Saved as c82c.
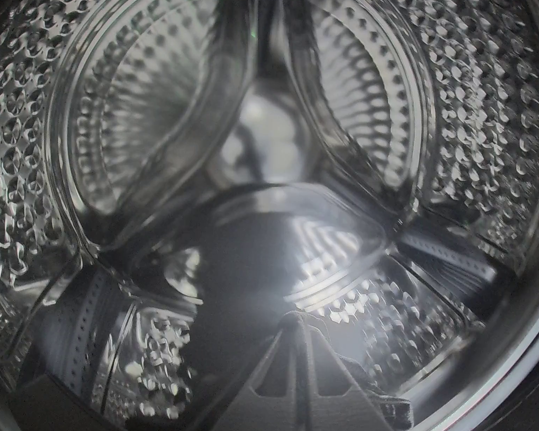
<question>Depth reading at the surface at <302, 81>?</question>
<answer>The camera is 14.8 cm from the surface at <302, 81>.</answer>
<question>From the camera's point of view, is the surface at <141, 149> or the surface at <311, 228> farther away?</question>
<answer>The surface at <311, 228>.</answer>
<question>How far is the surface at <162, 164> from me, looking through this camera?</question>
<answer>Looks like 16.8 cm.</answer>
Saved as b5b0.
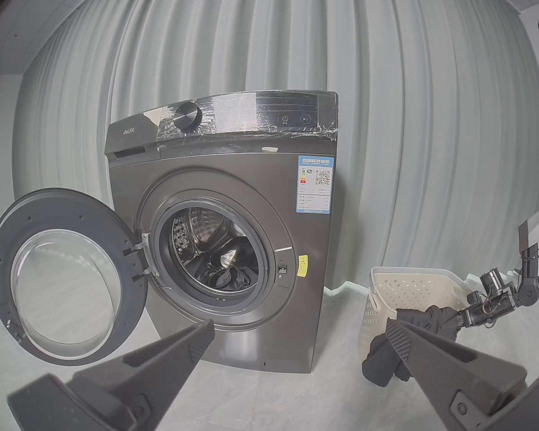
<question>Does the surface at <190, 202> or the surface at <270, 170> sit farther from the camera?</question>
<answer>The surface at <190, 202>, I'd say.</answer>
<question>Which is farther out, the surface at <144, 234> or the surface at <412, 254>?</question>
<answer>The surface at <412, 254>.</answer>
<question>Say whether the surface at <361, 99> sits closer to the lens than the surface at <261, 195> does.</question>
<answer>No.</answer>
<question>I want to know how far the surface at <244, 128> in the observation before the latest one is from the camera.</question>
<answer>I'd say 15.9 cm.</answer>
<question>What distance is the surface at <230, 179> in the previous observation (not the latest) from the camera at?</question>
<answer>I'd say 18.1 cm.</answer>
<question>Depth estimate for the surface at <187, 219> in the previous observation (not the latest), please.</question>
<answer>Around 19.7 cm.</answer>
